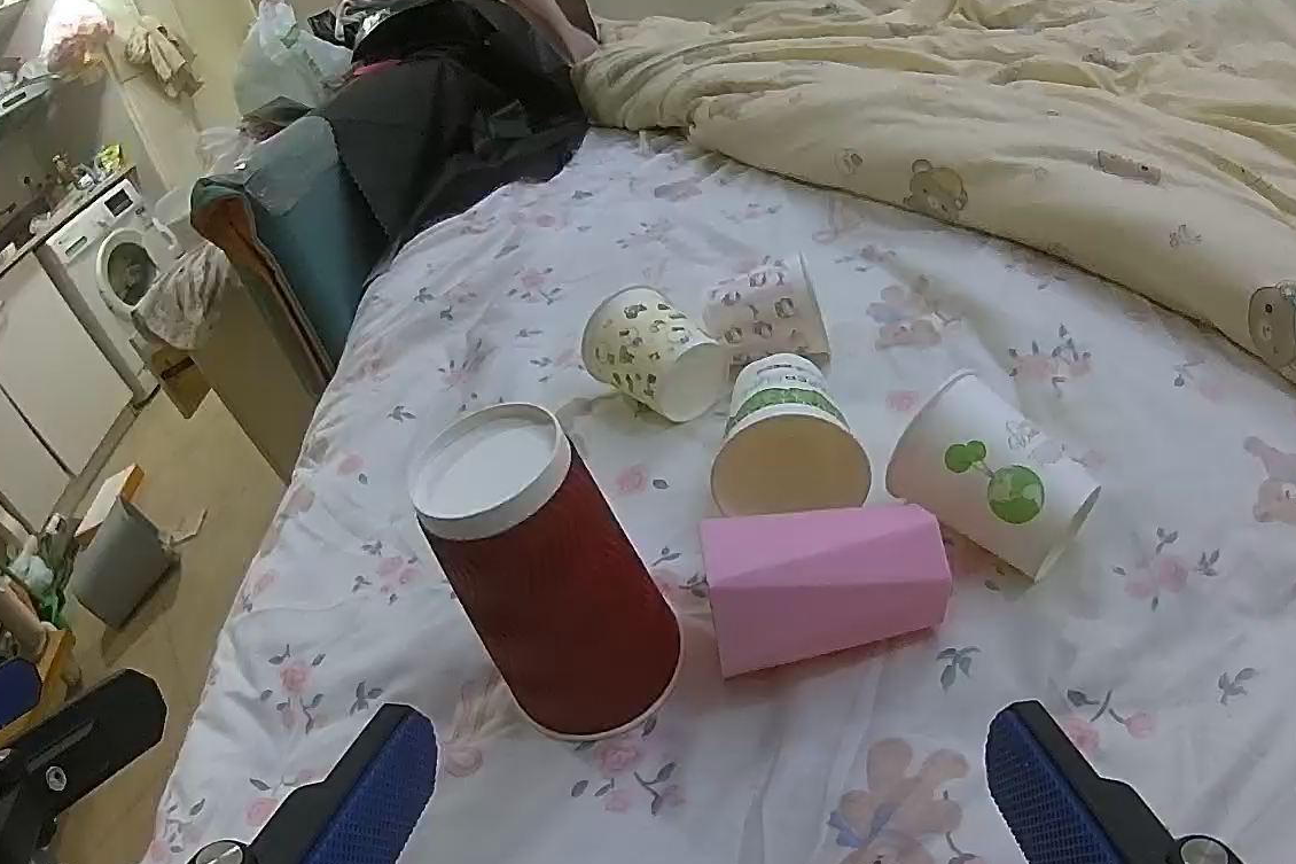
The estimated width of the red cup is 65 millimetres.
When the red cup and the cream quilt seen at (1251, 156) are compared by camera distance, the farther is the cream quilt.
